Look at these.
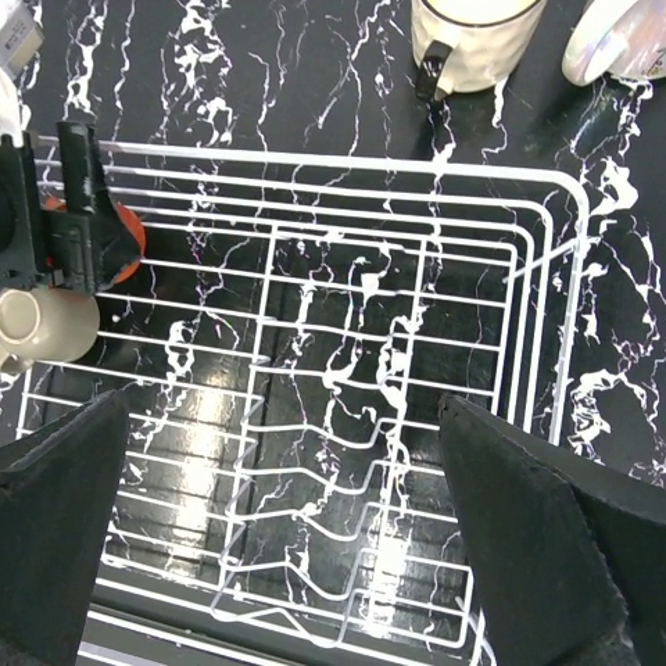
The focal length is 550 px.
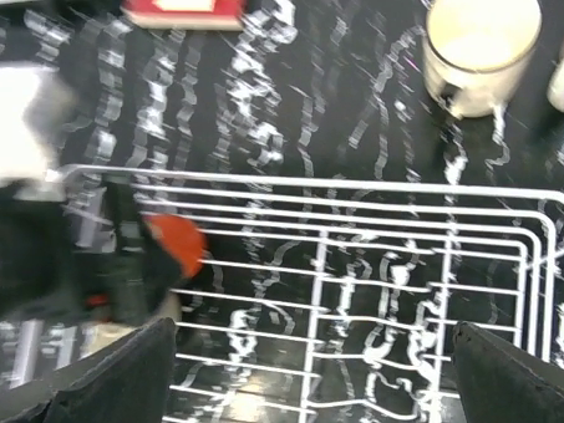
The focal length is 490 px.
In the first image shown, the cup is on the left.
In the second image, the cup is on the right.
